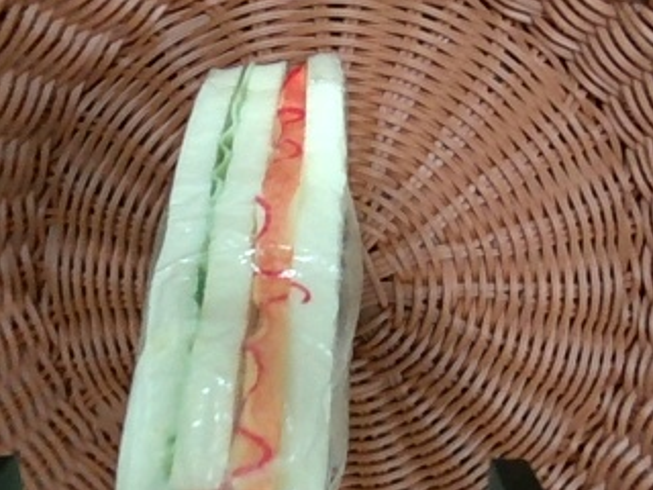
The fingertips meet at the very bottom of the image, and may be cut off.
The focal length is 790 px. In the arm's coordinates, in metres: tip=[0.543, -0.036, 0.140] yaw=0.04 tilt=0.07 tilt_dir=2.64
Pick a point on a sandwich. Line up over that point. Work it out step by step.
Sandwich: at (241, 354)
Spot straight below the gripper: (271, 431)
Gap right in the picture ~ -0.008 m
Gap up in the picture ~ 0.014 m
Picture right, in the arm's axes = (cos(yaw), sin(yaw)) = (cos(0.04), sin(0.04)) = (0.999, 0.040)
Picture up, in the arm's axes = (-sin(yaw), cos(yaw)) = (-0.040, 0.999)
Move = gap right * picture right + gap up * picture up = -0.008 * (0.999, 0.040) + 0.014 * (-0.040, 0.999) = (-0.009, 0.014) m
New position = tip + move = (0.543, -0.036) + (-0.009, 0.014) = (0.534, -0.022) m
Distance to move = sqrt((-0.009)**2 + 0.014**2) = 0.017 m
Lined up before moving (within 0.02 m)? 0.017 < 0.02, so yes
